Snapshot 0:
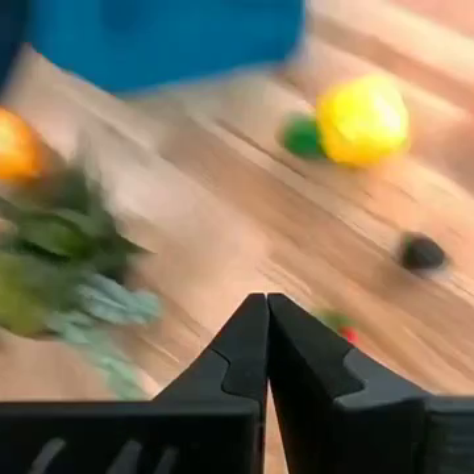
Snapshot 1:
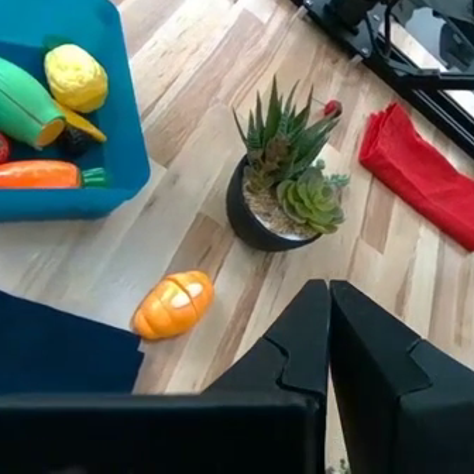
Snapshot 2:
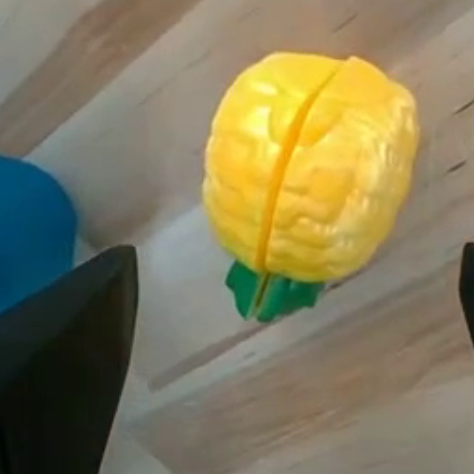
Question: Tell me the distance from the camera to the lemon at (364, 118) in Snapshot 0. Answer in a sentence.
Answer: From where the picture was taken, the lemon at (364, 118) in Snapshot 0 is about 24.4 centimetres away.

